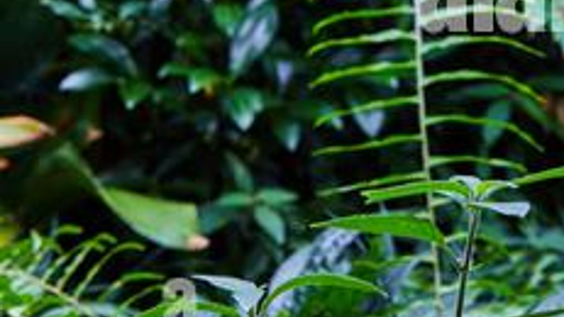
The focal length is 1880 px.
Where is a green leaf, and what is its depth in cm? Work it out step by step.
Pixel: (389, 225)
Opposite edges: (318, 223), (440, 232)
Size in pixels = √((440 - 318)² + (232 - 223)²) = 122 px
True size ≈ 6.4 cm
Distance from the camera = focal length × true size / size in pixels = 1880 × 6.4 / 122 = 98.6 cm
